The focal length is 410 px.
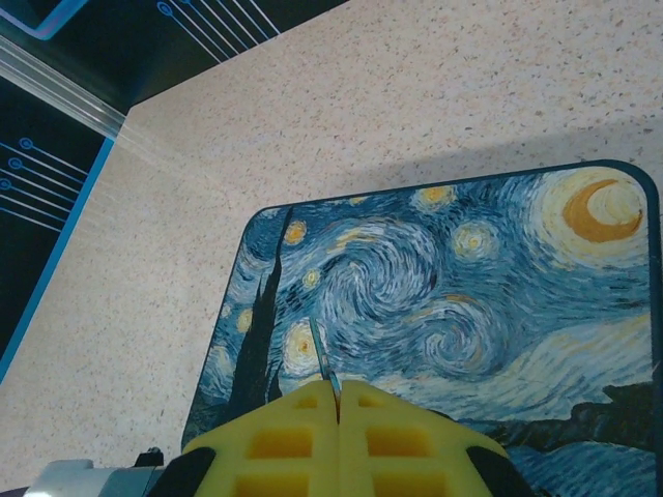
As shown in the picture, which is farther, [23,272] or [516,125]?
[23,272]

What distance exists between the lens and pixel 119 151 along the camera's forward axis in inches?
24.78

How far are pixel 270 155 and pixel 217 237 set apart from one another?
89 mm

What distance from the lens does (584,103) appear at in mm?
211

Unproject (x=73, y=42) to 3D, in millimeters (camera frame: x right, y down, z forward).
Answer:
(-368, -297, 568)

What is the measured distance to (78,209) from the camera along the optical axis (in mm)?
686

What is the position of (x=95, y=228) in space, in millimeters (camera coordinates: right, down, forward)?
(-333, -34, 566)

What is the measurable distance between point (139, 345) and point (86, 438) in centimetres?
9.7

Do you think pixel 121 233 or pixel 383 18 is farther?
pixel 121 233

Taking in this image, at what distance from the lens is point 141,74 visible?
59.4 centimetres

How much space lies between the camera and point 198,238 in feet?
1.27

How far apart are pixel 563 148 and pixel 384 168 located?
0.11 m

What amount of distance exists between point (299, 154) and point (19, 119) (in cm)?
56.6

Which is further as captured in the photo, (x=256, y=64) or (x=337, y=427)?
(x=256, y=64)

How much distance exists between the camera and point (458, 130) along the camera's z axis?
0.25 meters

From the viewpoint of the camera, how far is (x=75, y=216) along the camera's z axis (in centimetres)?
68.1

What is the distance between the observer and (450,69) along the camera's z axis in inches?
10.92
